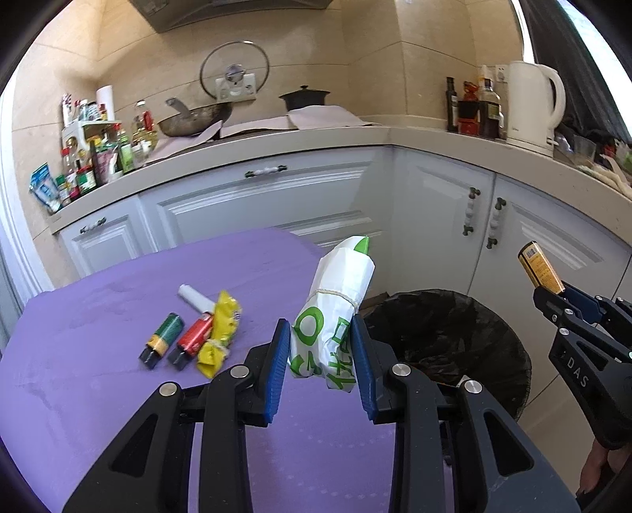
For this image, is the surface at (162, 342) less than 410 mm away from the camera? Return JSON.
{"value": true}
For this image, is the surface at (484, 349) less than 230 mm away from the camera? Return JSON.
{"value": false}
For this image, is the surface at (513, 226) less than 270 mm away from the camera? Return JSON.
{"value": false}
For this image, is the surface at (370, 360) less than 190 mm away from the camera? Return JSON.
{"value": true}
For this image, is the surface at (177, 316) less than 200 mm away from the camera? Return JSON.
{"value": false}
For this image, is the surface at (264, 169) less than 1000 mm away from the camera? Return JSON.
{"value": true}
